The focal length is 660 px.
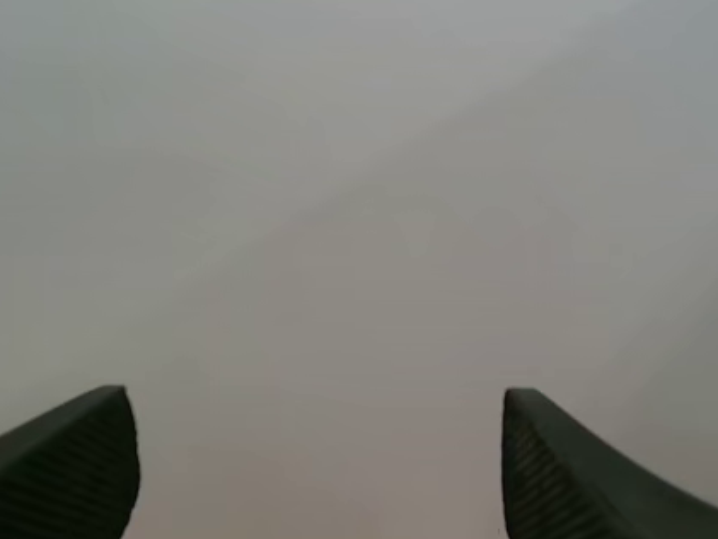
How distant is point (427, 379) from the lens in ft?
1.574

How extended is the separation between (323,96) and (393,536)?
0.383 metres

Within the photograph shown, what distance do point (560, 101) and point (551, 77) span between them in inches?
0.63

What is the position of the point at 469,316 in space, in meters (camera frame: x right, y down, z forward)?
(0.076, 0.032, 0.452)

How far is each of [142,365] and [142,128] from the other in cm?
17.1

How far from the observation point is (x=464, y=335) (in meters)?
0.461

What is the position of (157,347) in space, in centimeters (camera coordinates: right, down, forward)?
(-13.3, 5.1, 45.0)

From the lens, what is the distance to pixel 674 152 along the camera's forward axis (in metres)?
0.395

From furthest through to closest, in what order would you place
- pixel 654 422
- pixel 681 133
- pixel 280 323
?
1. pixel 654 422
2. pixel 280 323
3. pixel 681 133

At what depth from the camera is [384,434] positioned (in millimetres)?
506

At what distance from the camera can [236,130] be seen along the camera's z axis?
1.215 ft

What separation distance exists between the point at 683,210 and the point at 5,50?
40.8cm

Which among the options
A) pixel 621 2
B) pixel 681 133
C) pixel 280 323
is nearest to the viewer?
pixel 621 2

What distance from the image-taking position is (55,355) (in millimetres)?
449

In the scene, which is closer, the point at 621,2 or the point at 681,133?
the point at 621,2

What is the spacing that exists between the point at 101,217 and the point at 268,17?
0.155m

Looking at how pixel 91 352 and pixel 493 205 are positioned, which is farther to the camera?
pixel 91 352

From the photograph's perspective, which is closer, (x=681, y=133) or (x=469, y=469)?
(x=681, y=133)

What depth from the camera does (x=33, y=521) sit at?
88 millimetres

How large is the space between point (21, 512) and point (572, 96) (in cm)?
35.5

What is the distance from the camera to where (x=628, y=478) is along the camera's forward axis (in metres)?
0.080

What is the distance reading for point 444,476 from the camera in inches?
21.07

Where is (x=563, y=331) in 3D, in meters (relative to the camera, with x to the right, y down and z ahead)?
(0.146, 0.044, 0.466)
